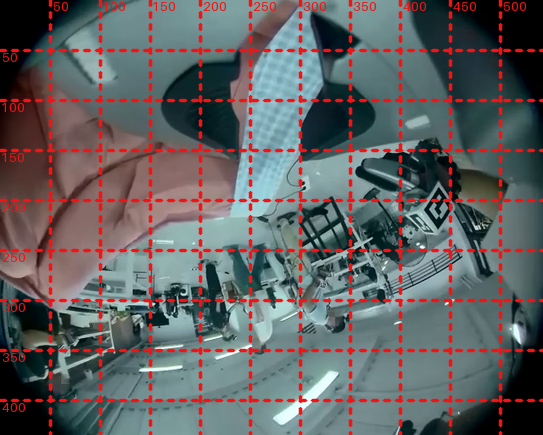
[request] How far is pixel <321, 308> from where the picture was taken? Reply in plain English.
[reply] Pixel <321, 308> sits about 3.9 ft away.
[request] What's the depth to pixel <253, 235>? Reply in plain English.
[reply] That's 6.6 ft.
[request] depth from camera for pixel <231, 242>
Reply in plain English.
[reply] The camera is 6.5 ft from pixel <231, 242>.
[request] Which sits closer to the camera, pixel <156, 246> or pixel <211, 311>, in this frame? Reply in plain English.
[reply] Should be pixel <156, 246>.
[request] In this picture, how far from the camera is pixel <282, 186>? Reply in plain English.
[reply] 4.1 ft from the camera.
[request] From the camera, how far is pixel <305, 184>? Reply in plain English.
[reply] I'd say 4.3 ft.
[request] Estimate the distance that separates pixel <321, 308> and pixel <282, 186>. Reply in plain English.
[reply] It's about 4.6 ft.
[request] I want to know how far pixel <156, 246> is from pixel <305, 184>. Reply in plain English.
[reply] roughly 6.8 ft
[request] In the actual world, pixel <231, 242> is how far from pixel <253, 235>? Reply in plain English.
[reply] Somewhere around 1.2 ft.
